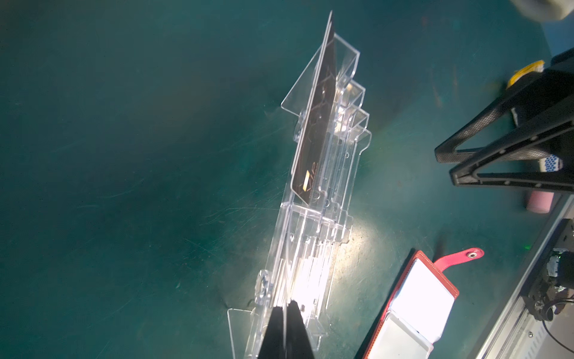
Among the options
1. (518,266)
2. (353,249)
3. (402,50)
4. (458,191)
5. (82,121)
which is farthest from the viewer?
(518,266)

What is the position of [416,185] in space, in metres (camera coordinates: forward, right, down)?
(0.269, 0.178, -0.005)

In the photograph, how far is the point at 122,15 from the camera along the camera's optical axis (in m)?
0.16

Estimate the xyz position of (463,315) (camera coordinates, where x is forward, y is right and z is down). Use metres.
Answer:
(0.300, 0.271, 0.177)

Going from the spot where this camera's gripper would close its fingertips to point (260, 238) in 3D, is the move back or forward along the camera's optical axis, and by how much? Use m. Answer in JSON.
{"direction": "forward", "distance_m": 0.106}

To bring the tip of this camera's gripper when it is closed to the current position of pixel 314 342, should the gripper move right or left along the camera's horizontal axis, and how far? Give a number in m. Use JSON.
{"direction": "right", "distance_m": 0.033}

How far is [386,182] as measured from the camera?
0.25 m

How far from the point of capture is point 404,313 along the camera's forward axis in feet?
0.83

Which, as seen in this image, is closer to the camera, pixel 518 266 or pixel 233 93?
pixel 233 93

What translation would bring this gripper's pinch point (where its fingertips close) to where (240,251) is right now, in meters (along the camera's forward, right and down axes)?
(0.100, -0.042, 0.006)

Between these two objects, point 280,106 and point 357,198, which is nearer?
point 280,106

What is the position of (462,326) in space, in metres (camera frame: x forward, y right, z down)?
(0.301, 0.270, 0.193)

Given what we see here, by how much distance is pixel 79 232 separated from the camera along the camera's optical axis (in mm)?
155

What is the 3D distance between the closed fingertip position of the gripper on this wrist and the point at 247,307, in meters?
0.12

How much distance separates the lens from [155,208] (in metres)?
0.17

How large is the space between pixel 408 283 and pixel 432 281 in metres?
0.04

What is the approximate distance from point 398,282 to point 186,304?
25.1cm

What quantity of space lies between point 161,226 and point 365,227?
0.708 feet

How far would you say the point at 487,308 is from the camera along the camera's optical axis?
31.9 centimetres

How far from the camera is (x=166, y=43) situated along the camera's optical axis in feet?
0.57

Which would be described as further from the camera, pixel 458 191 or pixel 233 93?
pixel 458 191

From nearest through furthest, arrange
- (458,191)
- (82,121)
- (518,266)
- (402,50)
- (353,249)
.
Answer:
1. (82,121)
2. (353,249)
3. (402,50)
4. (458,191)
5. (518,266)

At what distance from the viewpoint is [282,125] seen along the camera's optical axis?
208 millimetres

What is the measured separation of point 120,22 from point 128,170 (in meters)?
0.11

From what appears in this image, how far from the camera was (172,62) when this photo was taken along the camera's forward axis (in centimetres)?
17.6

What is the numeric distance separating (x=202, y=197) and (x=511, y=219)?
488mm

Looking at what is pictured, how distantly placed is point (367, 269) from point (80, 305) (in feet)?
0.90
